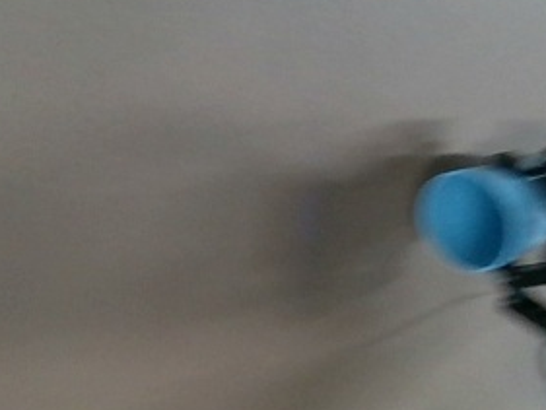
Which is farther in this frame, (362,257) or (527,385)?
(527,385)

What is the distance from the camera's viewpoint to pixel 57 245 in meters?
0.47

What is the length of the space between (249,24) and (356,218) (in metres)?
0.18

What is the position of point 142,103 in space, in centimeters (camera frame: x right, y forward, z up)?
(-8.2, 47.0, 6.3)

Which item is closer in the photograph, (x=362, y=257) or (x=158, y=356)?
(x=158, y=356)

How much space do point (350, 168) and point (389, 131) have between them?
0.138ft

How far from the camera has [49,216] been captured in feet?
1.52

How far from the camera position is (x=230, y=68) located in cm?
49.3

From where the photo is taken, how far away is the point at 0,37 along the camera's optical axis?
412 mm

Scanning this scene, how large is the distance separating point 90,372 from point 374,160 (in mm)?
263

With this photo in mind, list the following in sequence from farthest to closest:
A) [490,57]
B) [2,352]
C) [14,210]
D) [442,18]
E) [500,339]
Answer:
[500,339] → [490,57] → [442,18] → [2,352] → [14,210]

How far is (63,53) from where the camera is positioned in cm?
43.3

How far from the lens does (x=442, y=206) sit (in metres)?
0.54

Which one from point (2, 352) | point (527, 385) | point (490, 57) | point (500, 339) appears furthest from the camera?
point (527, 385)

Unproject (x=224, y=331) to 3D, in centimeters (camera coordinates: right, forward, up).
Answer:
(-3.7, 57.0, -9.6)

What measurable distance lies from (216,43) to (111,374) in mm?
243

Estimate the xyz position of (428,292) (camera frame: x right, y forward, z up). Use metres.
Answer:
(0.137, 0.673, -0.078)

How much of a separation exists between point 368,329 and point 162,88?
0.966 feet

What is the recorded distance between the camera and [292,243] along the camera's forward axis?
1.879ft

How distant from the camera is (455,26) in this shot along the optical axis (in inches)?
22.72

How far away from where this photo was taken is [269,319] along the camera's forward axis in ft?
1.93

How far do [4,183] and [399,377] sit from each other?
1.355 feet

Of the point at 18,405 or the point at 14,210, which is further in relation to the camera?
the point at 18,405
